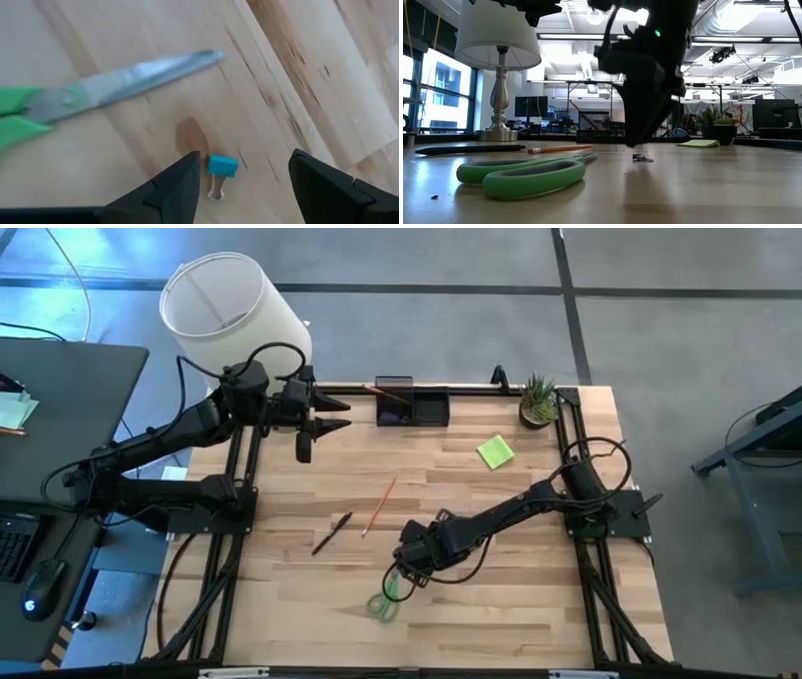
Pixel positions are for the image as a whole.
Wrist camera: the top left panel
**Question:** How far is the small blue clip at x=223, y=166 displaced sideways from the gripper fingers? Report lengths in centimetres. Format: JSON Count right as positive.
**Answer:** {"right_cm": -1.3}

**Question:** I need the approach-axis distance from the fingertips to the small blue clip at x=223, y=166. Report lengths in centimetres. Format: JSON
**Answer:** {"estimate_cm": 1.1}

